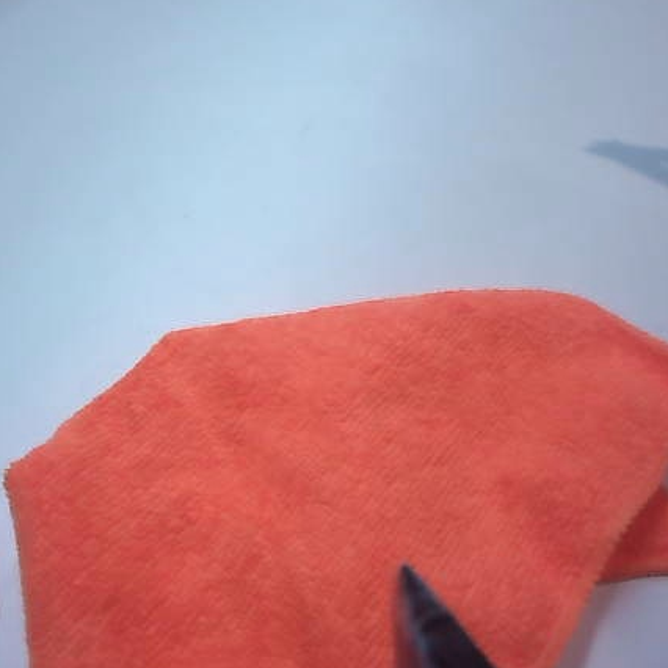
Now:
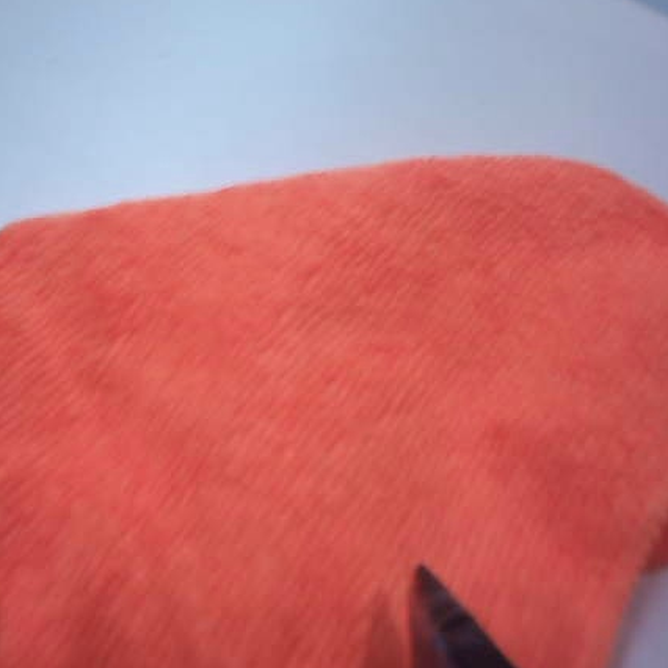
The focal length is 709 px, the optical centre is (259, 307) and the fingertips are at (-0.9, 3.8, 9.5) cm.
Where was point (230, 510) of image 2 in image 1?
[324, 520]
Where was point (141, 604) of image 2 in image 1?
[271, 574]
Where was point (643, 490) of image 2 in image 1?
[603, 521]
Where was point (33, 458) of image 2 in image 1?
[195, 485]
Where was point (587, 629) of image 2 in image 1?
[561, 608]
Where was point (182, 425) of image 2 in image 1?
[291, 466]
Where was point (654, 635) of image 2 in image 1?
[616, 624]
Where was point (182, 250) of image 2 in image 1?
[287, 352]
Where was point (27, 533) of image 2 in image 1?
[194, 531]
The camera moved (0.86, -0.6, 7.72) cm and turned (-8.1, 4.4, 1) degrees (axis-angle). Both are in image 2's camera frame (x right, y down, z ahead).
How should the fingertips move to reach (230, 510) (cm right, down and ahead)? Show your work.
Same point in image 1: (324, 520)
Lens distortion: small
With the camera's turn undone = (324, 520) rotated by (8.1, -4.4, -1) degrees = (271, 413)
Parallax in y = 413 - 510 = -97 px
Pixels from centre = 413 - 307 = 106 px
Depth = (focal length × move down - pixels from centre × move ahead) / parallax = (709 × (-0.6) - 106 × 7.72) / (-97) = (-425.4 - 818.32) / (-97) = -1243.72 / (-97) = 12.8 cm
Right of the camera = (x - centre x) × depth / focal length = (230 - 259) × 12.8 / 709 = -0.5 cm
Down from the camera = (y - centre y) × depth / focal length = (510 - 307) × 12.8 / 709 = 3.7 cm
From the fingertips = (right, down, depth) - fingertips = (-0.5, 3.7, 12.8) - (-0.9, 3.8, 9.5) = (0.4, -0.1, 3.3) cm
If I closed now, would that point be between the fingertips? no
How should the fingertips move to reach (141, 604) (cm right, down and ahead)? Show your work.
Same point in image 1: (271, 574)
Lens distortion: small
With the camera's turn undone = (271, 574) rotated by (8.1, -4.4, -1) degrees = (221, 465)
Parallax in y = 465 - 604 = -139 px
Pixels from centre = 465 - 307 = 158 px
Depth = (focal length × move down - pixels from centre × move ahead) / parallax = (709 × (-0.6) - 158 × 7.72) / (-139) = (-425.4 - 1219.76) / (-139) = -1645.16 / (-139) = 11.8 cm
Right of the camera = (x - centre x) × depth / focal length = (141 - 259) × 11.8 / 709 = -2.0 cm
Down from the camera = (y - centre y) × depth / focal length = (604 - 307) × 11.8 / 709 = 4.9 cm
From the fingertips = (right, down, depth) - fingertips = (-2.0, 4.9, 11.8) - (-0.9, 3.8, 9.5) = (-1.1, 1.1, 2.3) cm
If I closed now, would that point be between the fingertips? no
